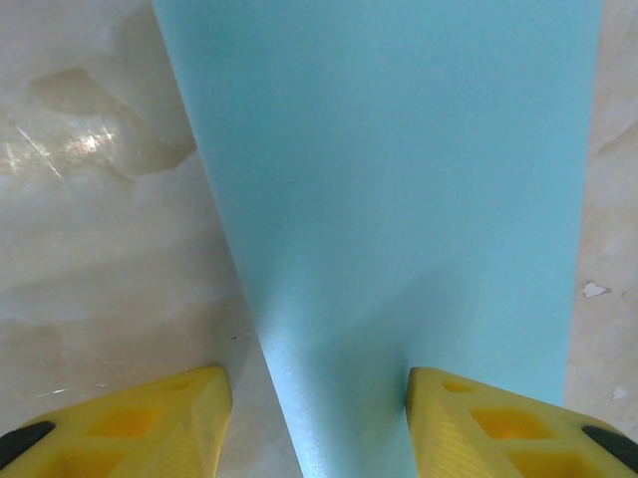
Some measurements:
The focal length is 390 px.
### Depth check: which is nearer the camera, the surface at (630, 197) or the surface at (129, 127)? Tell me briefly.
Closer: the surface at (129, 127)

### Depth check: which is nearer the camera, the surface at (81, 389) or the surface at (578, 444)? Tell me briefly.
Closer: the surface at (578, 444)

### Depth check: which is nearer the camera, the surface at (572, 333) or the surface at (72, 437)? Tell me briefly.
Closer: the surface at (72, 437)

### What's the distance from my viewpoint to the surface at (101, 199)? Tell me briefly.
71 millimeters.

